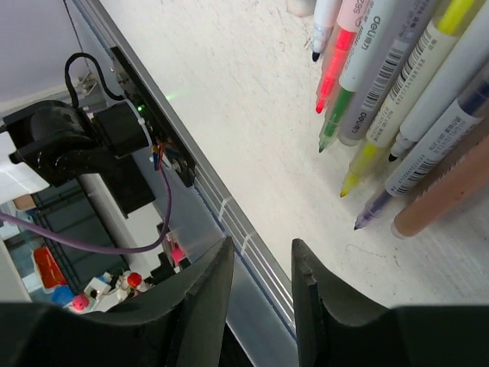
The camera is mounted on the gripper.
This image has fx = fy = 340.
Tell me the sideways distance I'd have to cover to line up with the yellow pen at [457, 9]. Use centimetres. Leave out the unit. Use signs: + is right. 5.4
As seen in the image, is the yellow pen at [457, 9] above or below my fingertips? above
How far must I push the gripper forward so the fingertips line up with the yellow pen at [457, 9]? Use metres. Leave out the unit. 0.014
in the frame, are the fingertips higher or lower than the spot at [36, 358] higher
